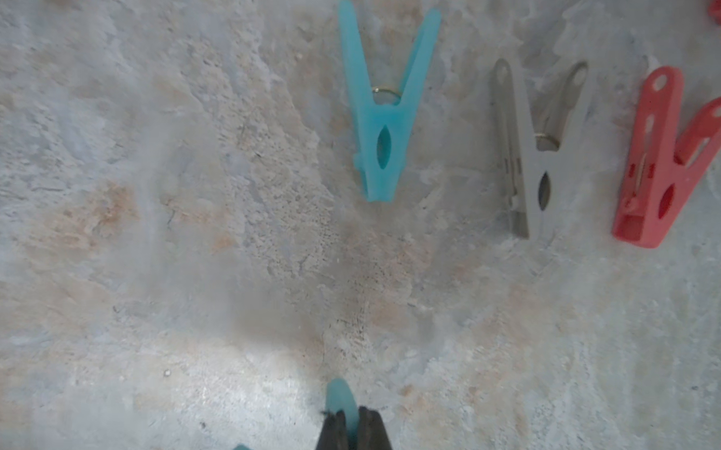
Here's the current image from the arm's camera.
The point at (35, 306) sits 11.5 cm from the camera.
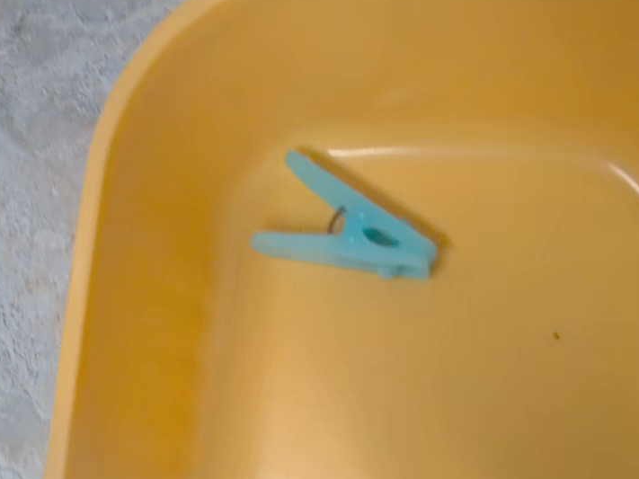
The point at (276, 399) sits 19.0 cm from the camera.
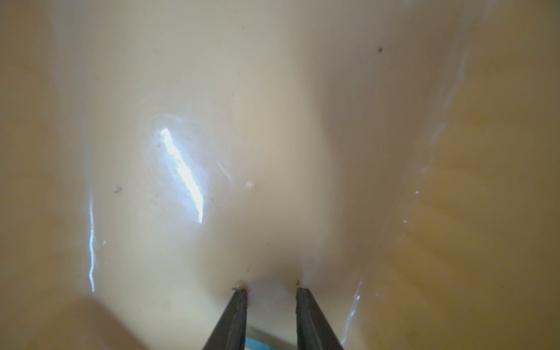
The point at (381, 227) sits 9.3 cm from the camera.
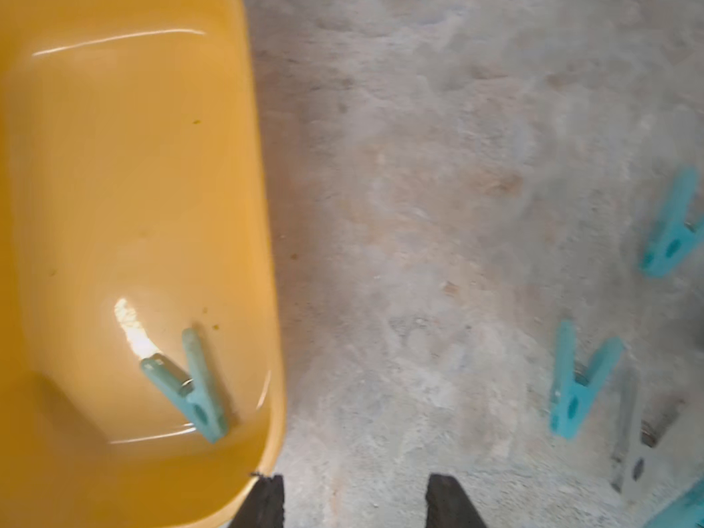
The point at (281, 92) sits 25.3 cm from the camera.
